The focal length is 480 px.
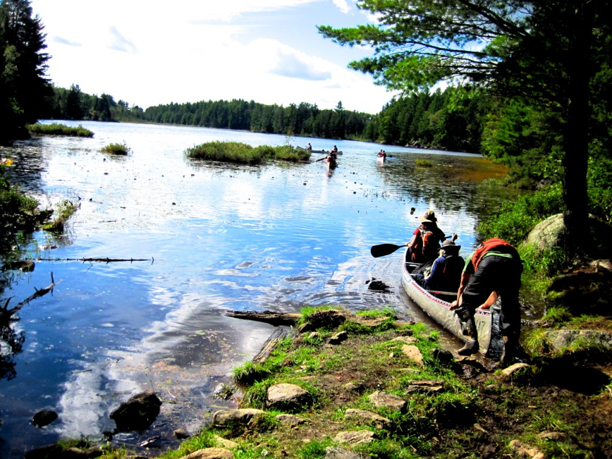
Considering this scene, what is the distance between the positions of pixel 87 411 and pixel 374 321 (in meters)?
5.03

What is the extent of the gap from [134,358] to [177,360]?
687 millimetres

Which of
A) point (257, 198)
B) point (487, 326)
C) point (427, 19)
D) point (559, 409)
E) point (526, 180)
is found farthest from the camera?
point (526, 180)

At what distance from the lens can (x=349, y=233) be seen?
18188 mm

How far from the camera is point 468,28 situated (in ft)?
36.7

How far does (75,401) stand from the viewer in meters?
6.27

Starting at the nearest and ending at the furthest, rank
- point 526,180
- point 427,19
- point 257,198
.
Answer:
point 427,19 < point 257,198 < point 526,180

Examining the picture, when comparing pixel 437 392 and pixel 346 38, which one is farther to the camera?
pixel 346 38

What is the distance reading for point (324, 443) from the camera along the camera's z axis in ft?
14.8

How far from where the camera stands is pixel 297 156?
51312 mm

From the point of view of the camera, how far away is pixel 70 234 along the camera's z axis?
14.7 meters

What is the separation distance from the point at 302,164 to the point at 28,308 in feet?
133

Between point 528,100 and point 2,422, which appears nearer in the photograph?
point 2,422

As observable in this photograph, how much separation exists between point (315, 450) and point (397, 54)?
33.9 ft

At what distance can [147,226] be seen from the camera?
16.6 metres

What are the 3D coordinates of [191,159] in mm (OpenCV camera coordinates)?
(-10394, -6378, 43188)

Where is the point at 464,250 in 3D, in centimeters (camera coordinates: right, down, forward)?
(539, 72, 1616)

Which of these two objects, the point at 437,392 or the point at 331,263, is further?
the point at 331,263

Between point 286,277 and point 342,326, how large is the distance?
3.96m

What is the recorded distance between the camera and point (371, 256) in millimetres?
15180

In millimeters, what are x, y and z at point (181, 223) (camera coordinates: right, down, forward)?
(-4582, -209, 17484)

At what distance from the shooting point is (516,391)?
585 cm

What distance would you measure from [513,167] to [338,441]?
39.2m
